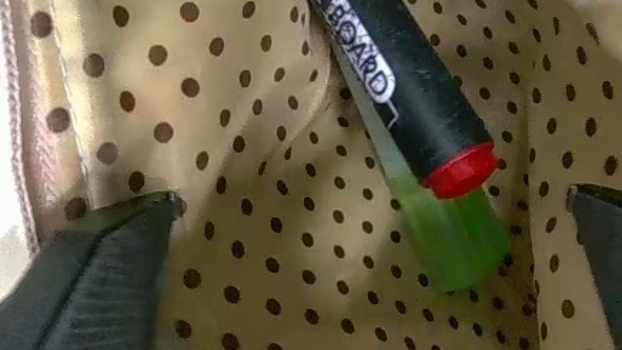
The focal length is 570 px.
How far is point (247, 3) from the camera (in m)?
0.109
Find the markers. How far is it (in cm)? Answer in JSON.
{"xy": [394, 105], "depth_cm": 12.9}
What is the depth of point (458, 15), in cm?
16.0
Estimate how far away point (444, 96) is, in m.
0.129
